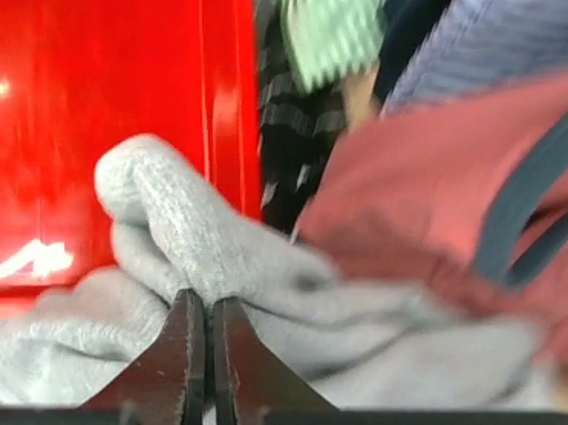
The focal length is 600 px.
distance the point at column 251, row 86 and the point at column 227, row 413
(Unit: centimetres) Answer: 35.2 centimetres
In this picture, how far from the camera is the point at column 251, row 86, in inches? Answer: 16.1 inches
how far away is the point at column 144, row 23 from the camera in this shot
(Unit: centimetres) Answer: 46.3 centimetres
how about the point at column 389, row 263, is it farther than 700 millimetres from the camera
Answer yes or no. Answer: no
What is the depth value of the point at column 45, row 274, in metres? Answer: 0.419 metres
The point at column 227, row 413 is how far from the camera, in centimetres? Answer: 7.4 centimetres
